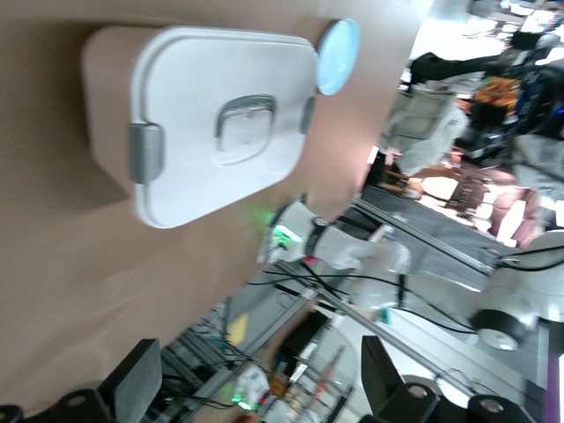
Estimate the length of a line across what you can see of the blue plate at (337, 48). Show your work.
Real size: about 17.7 cm
Opposite edges: (338, 21), (338, 90)
Size in the image = 90 - 21 = 69 px
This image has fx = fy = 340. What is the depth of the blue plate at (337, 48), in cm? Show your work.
Distance from the camera = focal length * real size / size in the image = 340 * 17.7 / 69 = 87.2 cm
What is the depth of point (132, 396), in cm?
12.3
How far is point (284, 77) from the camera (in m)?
0.487
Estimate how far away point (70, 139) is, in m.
0.442
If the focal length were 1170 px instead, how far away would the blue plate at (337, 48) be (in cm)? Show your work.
Distance from the camera = focal length * real size / size in the image = 1170 * 17.7 / 69 = 300.1 cm
